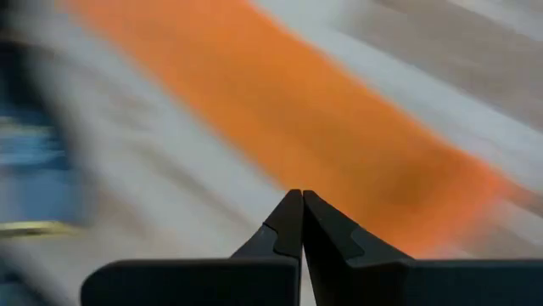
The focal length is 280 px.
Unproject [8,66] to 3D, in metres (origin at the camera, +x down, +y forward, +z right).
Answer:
(-0.096, 0.297, -0.292)

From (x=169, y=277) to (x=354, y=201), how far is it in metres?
0.189

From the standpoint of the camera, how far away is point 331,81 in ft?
0.671

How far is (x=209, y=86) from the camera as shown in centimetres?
24.3

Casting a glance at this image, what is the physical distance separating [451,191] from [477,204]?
1.7 centimetres

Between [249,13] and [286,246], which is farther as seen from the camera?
[249,13]

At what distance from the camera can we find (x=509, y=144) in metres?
0.170

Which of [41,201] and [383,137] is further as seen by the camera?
[41,201]

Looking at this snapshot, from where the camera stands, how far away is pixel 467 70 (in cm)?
17.4

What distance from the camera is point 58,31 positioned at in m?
0.306

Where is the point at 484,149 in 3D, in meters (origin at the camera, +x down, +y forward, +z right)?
(-0.004, 0.175, 0.135)

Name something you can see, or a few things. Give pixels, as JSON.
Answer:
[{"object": "band", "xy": [339, 127]}]

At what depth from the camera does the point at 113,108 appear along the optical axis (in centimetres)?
28.8

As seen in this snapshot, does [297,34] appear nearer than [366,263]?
No

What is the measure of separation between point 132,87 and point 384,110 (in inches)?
9.42

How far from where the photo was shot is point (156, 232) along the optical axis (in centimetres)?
28.4

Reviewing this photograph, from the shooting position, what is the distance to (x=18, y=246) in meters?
0.381

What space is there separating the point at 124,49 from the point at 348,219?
29.0cm
